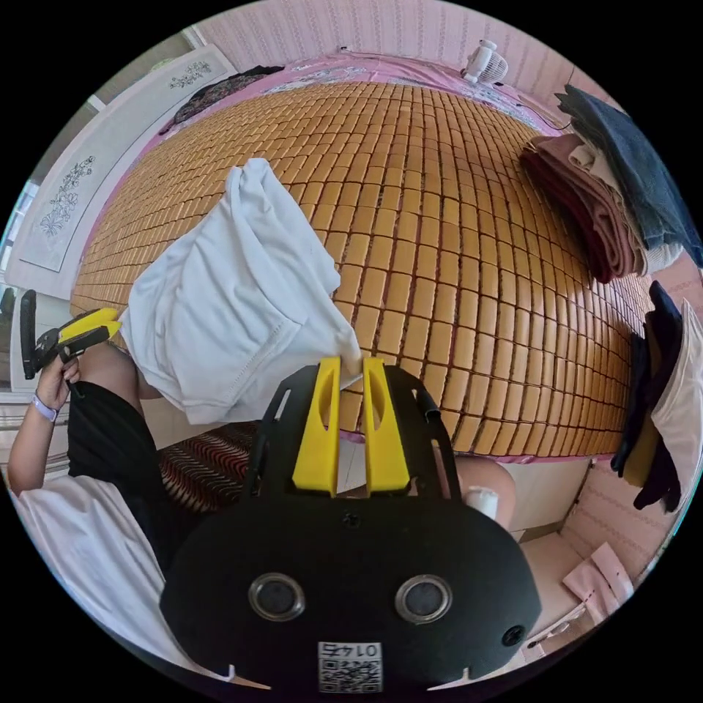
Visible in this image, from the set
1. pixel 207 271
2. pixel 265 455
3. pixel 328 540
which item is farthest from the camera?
pixel 207 271

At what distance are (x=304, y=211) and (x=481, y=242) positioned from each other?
0.626 ft

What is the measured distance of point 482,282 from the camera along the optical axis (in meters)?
0.17

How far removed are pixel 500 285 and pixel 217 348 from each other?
0.27 meters

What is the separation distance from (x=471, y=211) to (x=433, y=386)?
0.20 m

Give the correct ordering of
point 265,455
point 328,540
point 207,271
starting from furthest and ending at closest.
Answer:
1. point 207,271
2. point 265,455
3. point 328,540

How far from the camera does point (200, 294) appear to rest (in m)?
0.15

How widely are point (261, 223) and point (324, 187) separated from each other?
3.74 inches

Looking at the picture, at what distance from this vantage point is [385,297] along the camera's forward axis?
0.17 m

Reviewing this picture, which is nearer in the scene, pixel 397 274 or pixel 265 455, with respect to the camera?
pixel 265 455

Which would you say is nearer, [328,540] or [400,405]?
[328,540]

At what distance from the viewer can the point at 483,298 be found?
0.544 feet

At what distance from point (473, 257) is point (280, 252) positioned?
183 millimetres

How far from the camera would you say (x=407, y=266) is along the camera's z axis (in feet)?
0.56

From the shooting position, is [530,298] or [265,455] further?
[530,298]

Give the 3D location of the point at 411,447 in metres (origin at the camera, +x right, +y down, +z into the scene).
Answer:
(0.021, 0.031, 0.068)

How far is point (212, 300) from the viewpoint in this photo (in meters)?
0.15

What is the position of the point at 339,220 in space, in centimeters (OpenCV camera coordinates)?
(-1.3, -14.2, 18.2)

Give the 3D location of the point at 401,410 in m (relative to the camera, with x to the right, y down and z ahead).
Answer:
(0.020, 0.021, 0.082)

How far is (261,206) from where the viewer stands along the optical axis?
0.16 metres

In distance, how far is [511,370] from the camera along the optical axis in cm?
16.2

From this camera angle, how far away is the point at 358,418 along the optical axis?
17.3cm

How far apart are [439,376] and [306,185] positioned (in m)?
0.26
